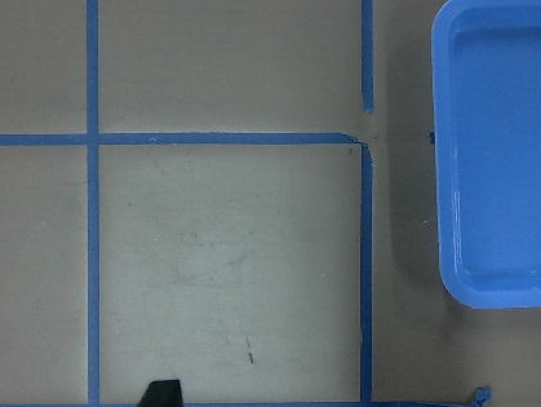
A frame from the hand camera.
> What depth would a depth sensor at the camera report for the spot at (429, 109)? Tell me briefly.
517 millimetres.
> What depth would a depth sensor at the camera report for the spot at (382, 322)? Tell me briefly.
534 millimetres.
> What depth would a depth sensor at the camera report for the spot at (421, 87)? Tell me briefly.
516 millimetres.
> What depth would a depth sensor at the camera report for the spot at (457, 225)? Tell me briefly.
520 millimetres.
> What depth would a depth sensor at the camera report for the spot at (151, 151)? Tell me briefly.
537 millimetres.
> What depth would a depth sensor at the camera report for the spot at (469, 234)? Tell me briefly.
522 millimetres.
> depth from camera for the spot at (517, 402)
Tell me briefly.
Roughly 531 millimetres.
